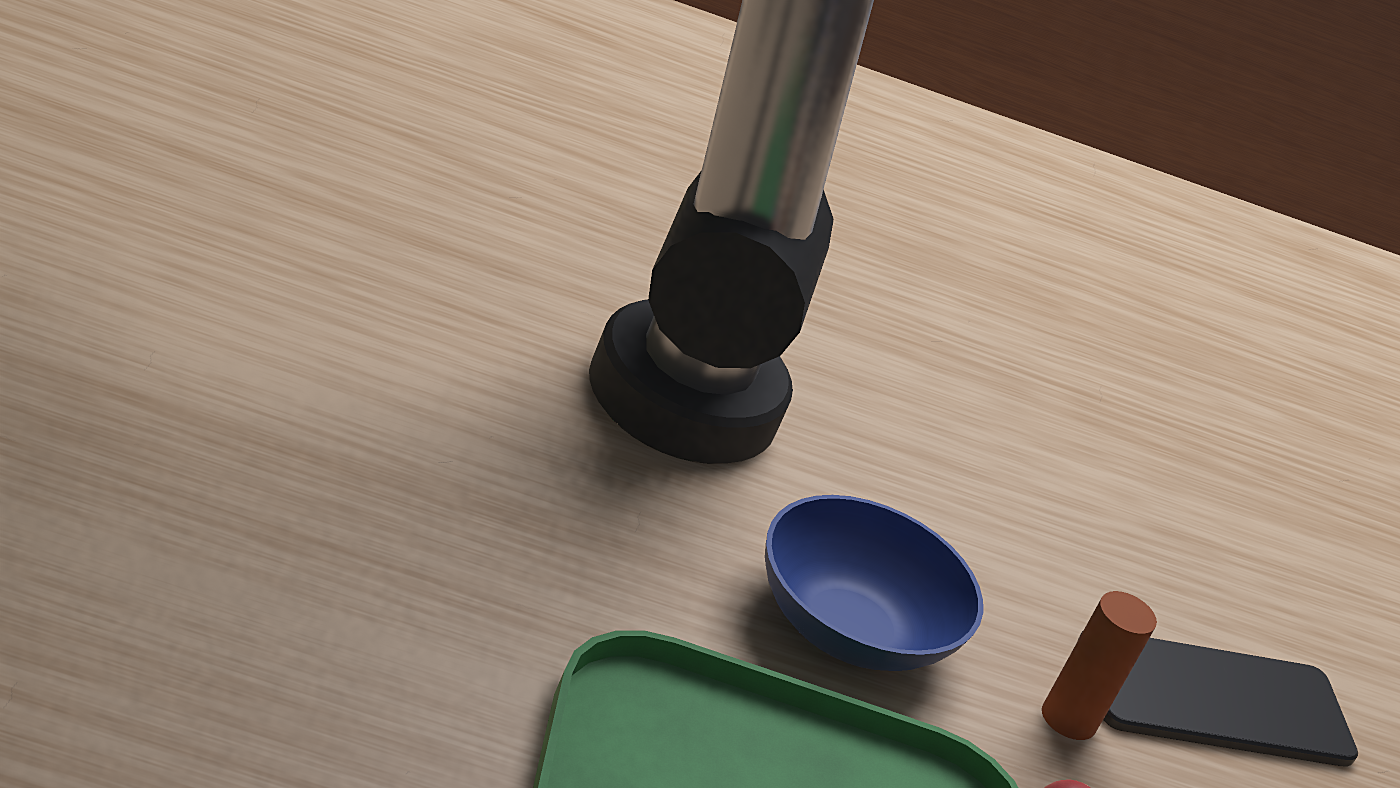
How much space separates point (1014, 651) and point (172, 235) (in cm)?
53.2

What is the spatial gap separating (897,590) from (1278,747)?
23.1 cm

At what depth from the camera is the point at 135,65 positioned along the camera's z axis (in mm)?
1910

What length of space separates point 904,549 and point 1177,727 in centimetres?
17.9

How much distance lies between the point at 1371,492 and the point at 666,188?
1.611 feet

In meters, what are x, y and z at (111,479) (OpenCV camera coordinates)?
(-0.302, 0.044, 1.605)

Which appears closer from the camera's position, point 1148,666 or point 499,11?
point 1148,666

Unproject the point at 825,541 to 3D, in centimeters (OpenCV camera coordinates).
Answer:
(7.0, 8.2, 173.9)

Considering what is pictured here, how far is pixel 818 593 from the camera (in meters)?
1.721

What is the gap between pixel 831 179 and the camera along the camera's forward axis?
2082 millimetres

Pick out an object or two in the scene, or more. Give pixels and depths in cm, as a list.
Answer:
- phone (1233, 703): 176.3 cm
- bowl (870, 583): 174.2 cm

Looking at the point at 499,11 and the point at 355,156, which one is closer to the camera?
the point at 355,156

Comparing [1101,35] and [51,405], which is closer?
[51,405]

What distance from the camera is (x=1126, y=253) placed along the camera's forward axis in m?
2.137

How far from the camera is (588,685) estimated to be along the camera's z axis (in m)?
1.599

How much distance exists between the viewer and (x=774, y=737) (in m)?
1.616

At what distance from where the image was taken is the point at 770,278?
1.713 meters

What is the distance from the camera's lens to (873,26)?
3972 mm
